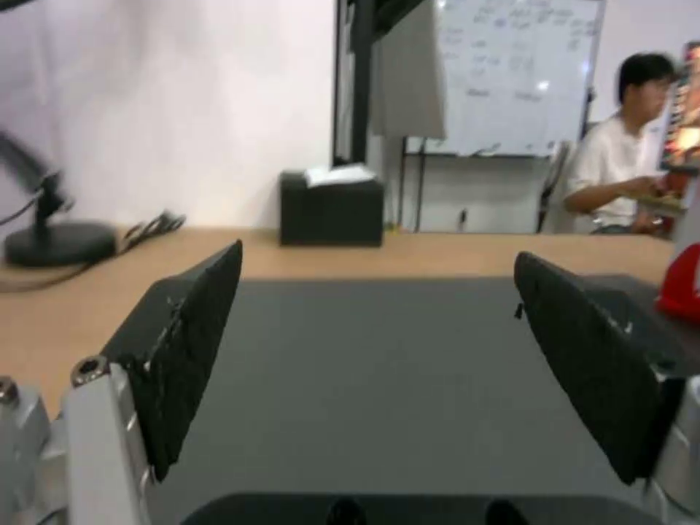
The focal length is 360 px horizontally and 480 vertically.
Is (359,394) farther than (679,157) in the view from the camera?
No

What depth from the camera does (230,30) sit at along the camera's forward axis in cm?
69.3

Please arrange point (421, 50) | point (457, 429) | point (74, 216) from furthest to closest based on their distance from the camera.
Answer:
point (421, 50) > point (74, 216) > point (457, 429)

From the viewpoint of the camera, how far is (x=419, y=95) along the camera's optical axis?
1.767 metres

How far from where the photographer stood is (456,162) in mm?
3098

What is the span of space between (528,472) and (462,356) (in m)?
0.137

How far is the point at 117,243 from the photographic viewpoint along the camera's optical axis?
0.631 metres

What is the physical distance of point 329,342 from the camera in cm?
40.4

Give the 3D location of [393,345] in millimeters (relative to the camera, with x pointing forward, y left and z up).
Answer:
(408, -51, -70)

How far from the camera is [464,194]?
3.181m

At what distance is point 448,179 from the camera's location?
122.88 inches

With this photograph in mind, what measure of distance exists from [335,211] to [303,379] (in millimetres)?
370

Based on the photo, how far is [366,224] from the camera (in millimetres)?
697

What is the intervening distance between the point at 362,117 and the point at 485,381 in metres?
0.660

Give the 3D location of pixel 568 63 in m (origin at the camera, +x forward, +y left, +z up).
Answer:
(2.875, -1.796, 1.233)

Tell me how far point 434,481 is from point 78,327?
398 millimetres

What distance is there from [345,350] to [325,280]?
6.86 inches

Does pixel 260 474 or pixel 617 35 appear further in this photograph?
pixel 617 35

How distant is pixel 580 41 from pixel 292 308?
133.19 inches

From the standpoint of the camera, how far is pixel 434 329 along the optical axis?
45.0 centimetres

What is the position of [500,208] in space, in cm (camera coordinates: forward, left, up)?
(327.8, -140.3, 38.5)

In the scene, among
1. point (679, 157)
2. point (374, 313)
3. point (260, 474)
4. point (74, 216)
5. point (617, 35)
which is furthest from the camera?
point (617, 35)

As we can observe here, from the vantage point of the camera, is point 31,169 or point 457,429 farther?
point 31,169
